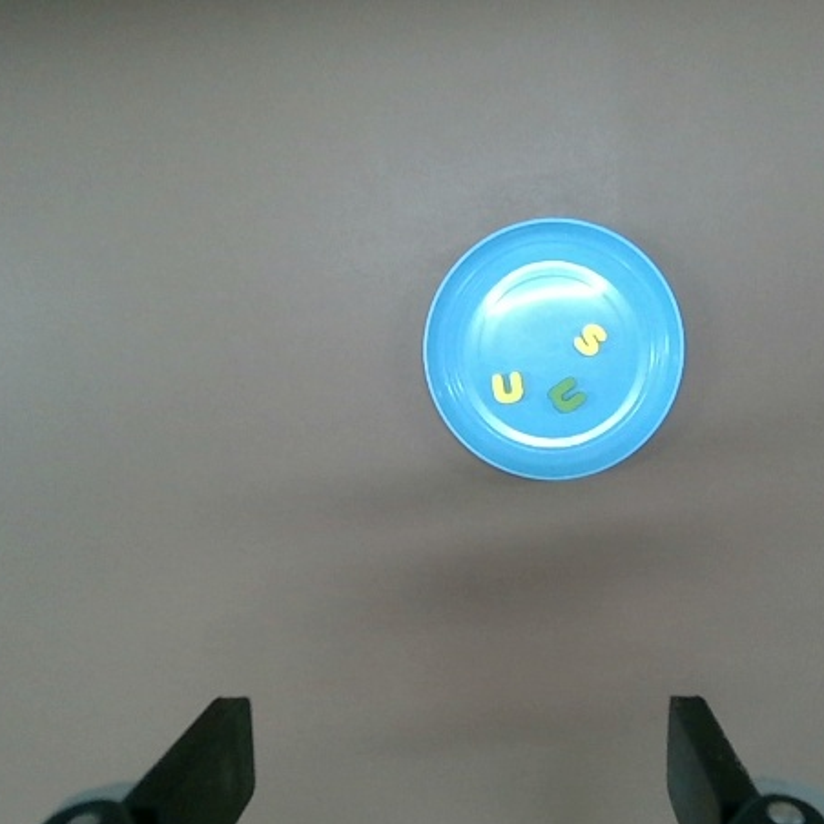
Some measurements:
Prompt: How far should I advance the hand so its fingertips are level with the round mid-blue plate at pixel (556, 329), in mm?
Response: 399 millimetres

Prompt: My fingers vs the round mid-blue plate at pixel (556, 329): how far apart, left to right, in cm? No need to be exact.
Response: right by 5 centimetres

